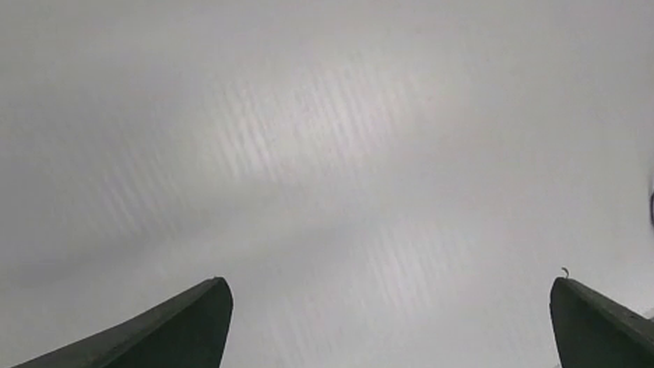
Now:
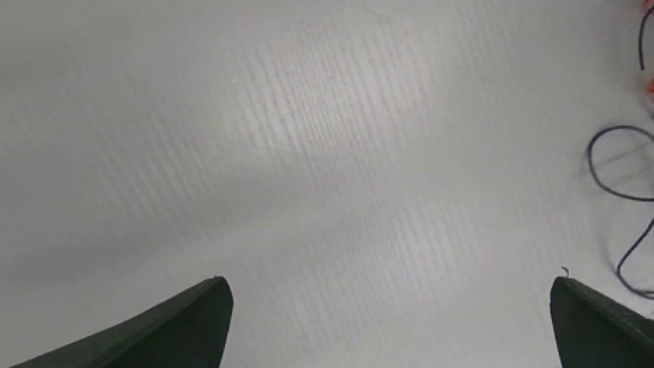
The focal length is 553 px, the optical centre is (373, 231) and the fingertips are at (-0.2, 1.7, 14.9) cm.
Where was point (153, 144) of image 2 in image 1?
[131, 171]
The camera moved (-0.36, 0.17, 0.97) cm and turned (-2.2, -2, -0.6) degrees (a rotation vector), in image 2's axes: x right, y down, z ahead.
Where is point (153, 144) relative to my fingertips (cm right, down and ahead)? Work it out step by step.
In image 1: (131, 171)
Lens distortion: small
Without the rotation = (131, 171) rotated by (2.2, 2, 0.6) degrees = (153, 148)
Shift in y = 148 - 144 = 4 px, too small to triangulate
Estimated depth ≈ 22.6 cm
Right of the camera = (x - centre x) × depth / focal length = (153 - 373) × 22.6 / 553 = -9.0 cm
Down from the camera = (y - centre y) × depth / focal length = (144 - 231) × 22.6 / 553 = -3.6 cm
From the fingertips = (right, down, depth) - fingertips = (-9.0, -3.6, 22.6) - (-0.2, 1.7, 14.9) = (-8.8, -5.3, 7.7) cm
Is that point where the fingertips would close? no
